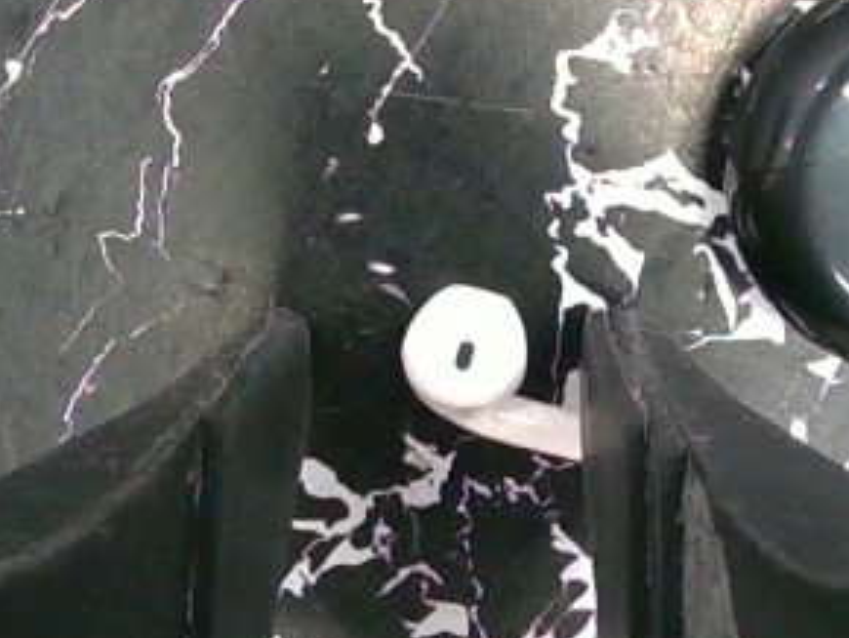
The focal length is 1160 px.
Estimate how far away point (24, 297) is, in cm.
15.4
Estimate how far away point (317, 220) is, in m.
0.151
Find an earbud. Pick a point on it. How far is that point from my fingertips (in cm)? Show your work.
Where the fingertips would meet: pixel (443, 331), depth ≈ 14.9 cm
Earbud: pixel (466, 343), depth ≈ 14.4 cm
Forward = object depth − fingertip depth = 14.4 − 14.9 = -0.5 cm
Right of the fingertips ≈ 0.3 cm
Down from the fingertips ≈ 0.1 cm
Total distance = √(forward² + right² + down²) = √((-0.5)² + 0.3² + 0.1²) = 0.6 cm
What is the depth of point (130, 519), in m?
0.078
